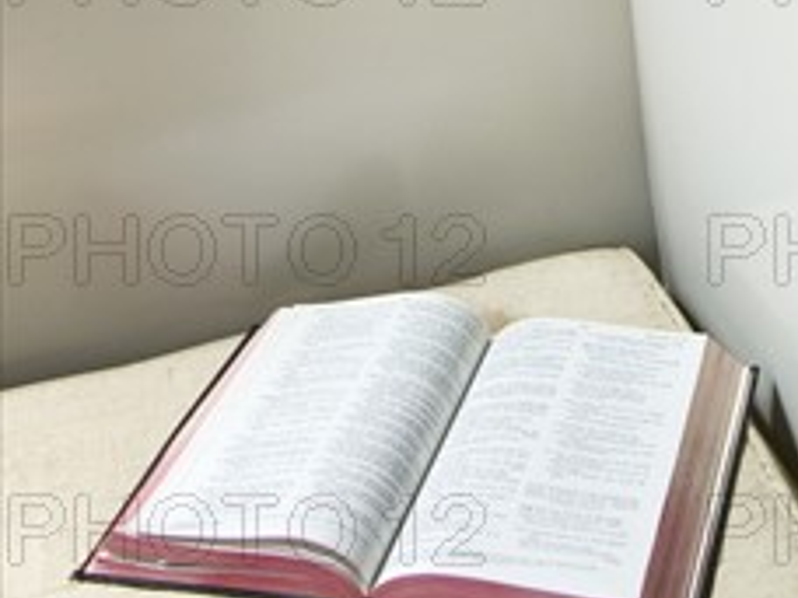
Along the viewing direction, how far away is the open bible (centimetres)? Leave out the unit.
163
